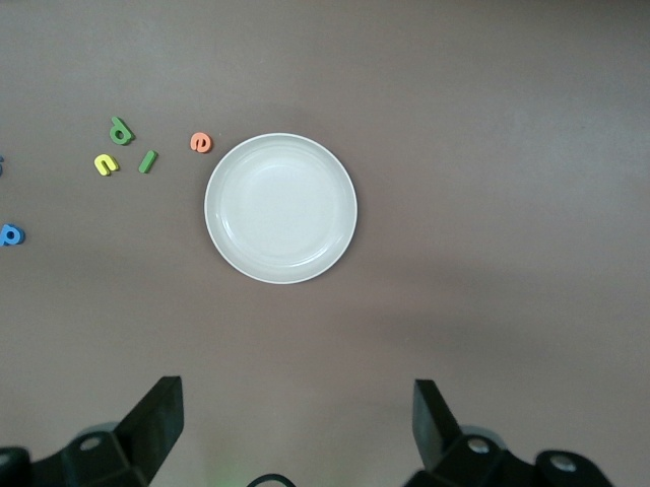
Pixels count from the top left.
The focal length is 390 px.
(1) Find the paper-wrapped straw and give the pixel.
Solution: I don't see a paper-wrapped straw.
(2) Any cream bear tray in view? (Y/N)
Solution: N
(3) Is pixel (490, 401) in excess of 40 cm from the lens? (Y/N)
Solution: Y
(4) Estimate depth: pixel (443, 458).
Solution: About 10.4 cm from the camera.
(5) At which pixel can you see a beige plate, and how far away, in centimeters?
Solution: (281, 208), 53.2 cm
